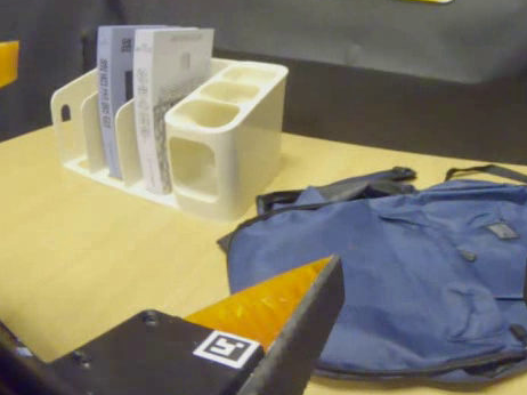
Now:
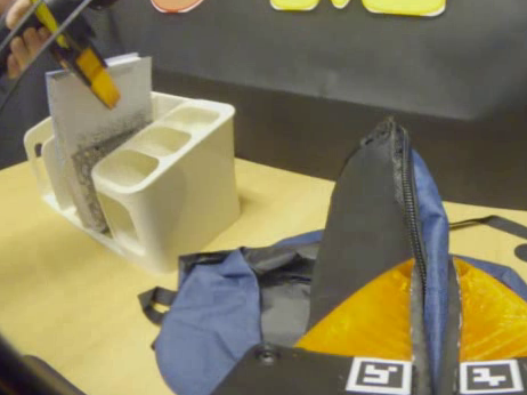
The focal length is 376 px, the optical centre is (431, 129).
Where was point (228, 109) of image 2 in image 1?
[281, 68]
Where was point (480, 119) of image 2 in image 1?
[481, 84]
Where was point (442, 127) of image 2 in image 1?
[450, 89]
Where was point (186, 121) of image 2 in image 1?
[245, 78]
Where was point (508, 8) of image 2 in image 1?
out of view
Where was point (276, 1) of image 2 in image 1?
out of view
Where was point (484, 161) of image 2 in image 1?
[482, 119]
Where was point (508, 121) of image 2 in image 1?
[502, 86]
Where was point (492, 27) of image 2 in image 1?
[492, 14]
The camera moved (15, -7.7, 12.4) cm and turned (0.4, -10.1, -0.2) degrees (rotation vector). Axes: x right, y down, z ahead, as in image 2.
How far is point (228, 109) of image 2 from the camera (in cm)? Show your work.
Match in image 1: (281, 68)
Lens distortion: too large to triangulate
Depth by eye ≈ 48.7 cm
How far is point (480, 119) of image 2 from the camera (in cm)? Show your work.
Match in image 1: (481, 84)
Lens distortion: too large to triangulate
Depth by eye ≈ 58.6 cm
